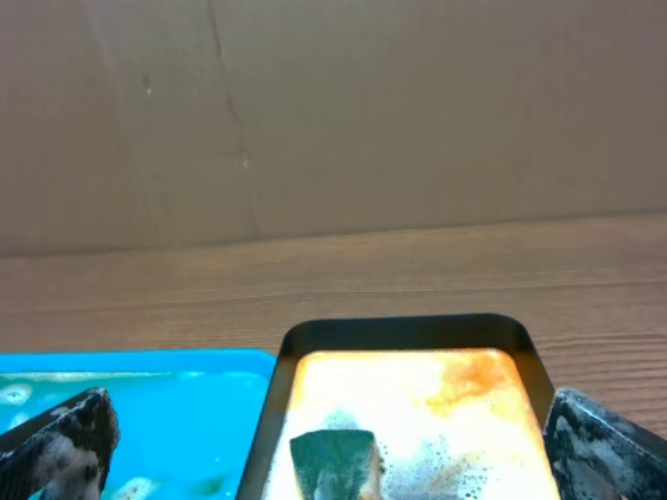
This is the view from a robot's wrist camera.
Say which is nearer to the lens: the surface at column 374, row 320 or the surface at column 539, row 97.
The surface at column 374, row 320 is in front.
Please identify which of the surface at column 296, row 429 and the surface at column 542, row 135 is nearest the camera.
It looks like the surface at column 296, row 429 is nearer.
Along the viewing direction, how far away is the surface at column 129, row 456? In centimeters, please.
Around 31.9 cm.
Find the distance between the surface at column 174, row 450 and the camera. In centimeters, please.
31.8 cm.
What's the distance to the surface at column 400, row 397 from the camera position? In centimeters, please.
It's 33.3 cm away.
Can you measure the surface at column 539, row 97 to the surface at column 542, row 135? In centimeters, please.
Around 4.6 cm, point to point.
